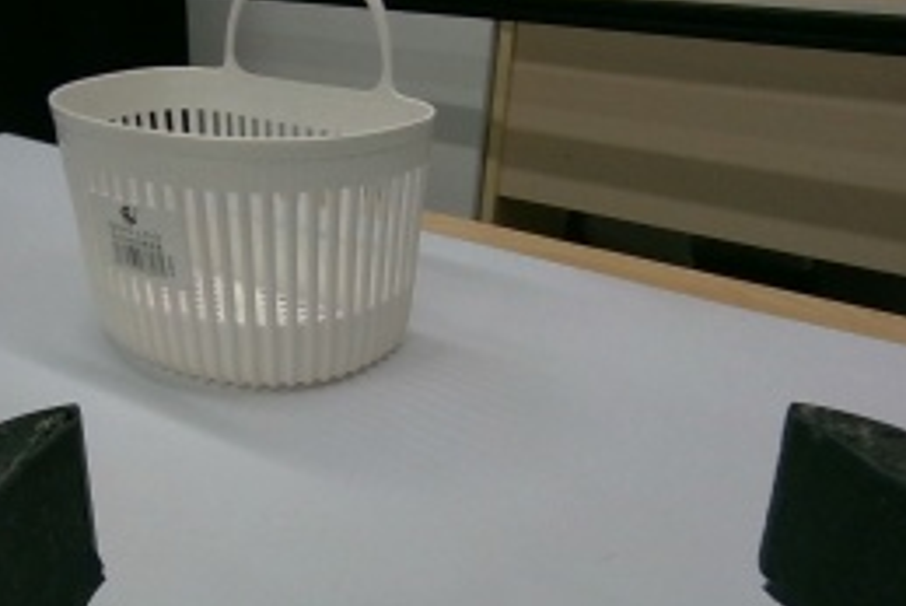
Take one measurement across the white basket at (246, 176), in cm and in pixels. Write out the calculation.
True size ~ 13.9 cm
Opposite edges: (80, 221), (428, 144)
Size in the image = sqrt((428 - 80)**2 + (221 - 144)**2) = 356 px
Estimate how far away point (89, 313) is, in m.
0.366
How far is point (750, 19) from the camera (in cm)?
92.8
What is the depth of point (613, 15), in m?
1.009
